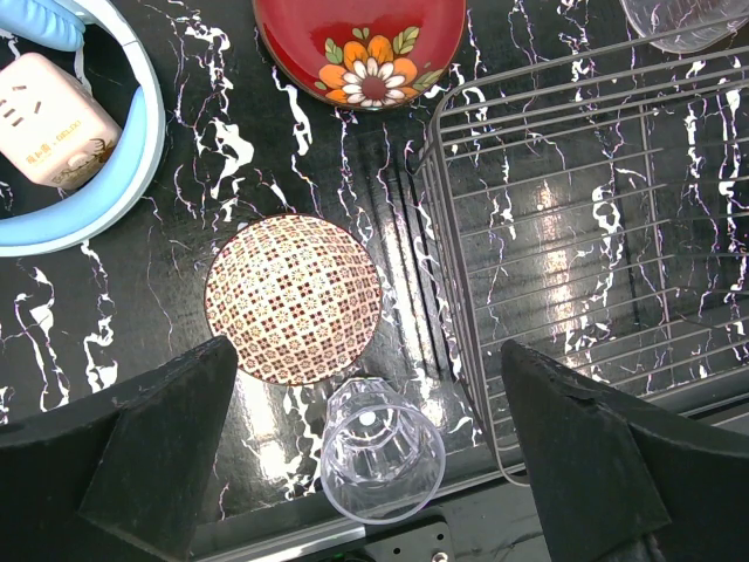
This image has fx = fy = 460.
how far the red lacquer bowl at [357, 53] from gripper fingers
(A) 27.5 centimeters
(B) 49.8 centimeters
(A) 27.5 centimeters
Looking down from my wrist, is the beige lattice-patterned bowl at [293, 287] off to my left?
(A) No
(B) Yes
(B) Yes
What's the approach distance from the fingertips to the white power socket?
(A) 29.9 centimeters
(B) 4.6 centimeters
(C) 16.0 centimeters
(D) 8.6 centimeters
(C) 16.0 centimeters
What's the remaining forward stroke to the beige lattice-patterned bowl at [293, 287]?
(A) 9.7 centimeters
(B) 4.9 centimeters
(A) 9.7 centimeters
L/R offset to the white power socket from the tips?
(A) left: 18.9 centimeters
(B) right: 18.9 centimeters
(A) left: 18.9 centimeters
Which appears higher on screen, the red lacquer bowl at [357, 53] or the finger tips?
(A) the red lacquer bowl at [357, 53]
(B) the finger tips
(A) the red lacquer bowl at [357, 53]
